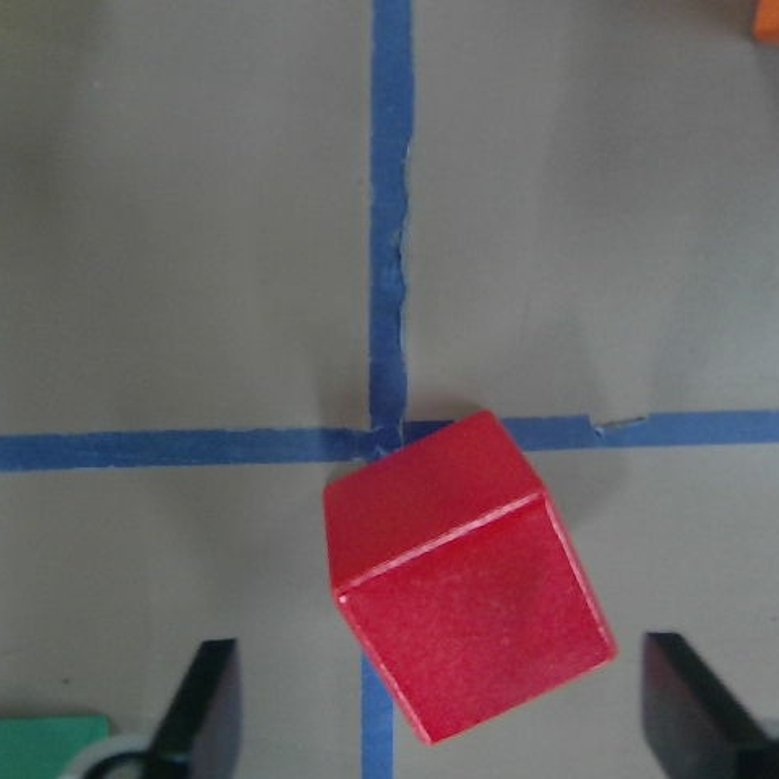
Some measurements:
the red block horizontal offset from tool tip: Right: 0.6cm
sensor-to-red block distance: 15.8cm
